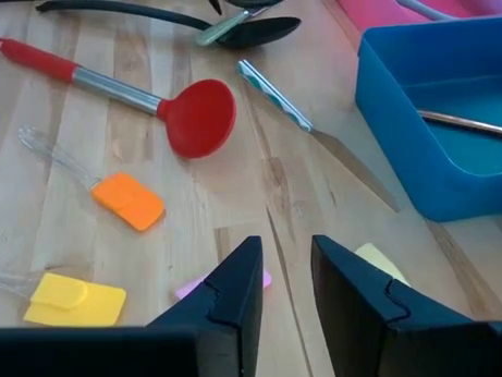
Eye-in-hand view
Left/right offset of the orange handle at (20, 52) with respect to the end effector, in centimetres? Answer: Looks like 27.7 centimetres to the left.
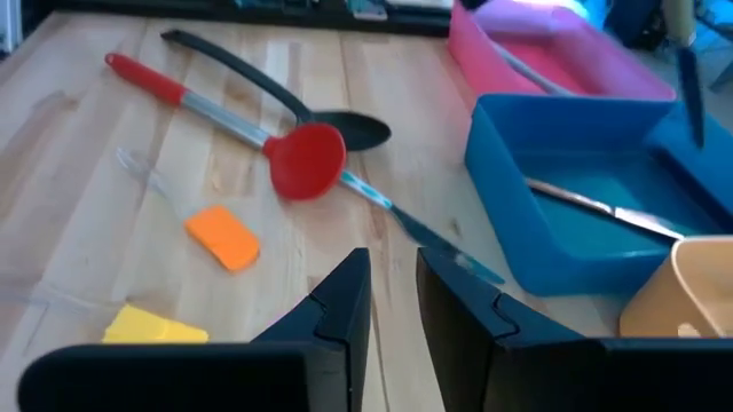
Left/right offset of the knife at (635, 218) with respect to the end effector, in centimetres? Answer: Looks like 24.7 centimetres to the right.
